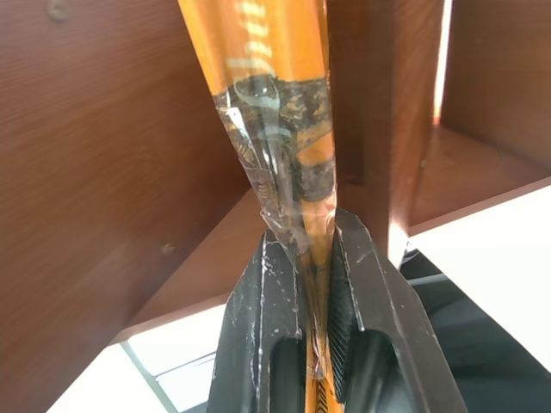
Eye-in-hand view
**Question:** Compute the depth of the spot at pixel (304, 242) in camera coordinates.
**Answer:** Roughly 6.9 cm.

**Question:** Compute the depth of the spot at pixel (226, 325) in camera coordinates.
**Answer:** Roughly 6.2 cm.

**Question:** Compute the depth of the spot at pixel (331, 200) in camera coordinates.
**Answer:** Roughly 6.9 cm.

**Question:** Compute the depth of the spot at pixel (290, 250) in camera coordinates.
**Answer:** Roughly 7.0 cm.

**Question:** Compute the depth of the spot at pixel (349, 226) in camera coordinates.
**Answer:** Roughly 7.9 cm.

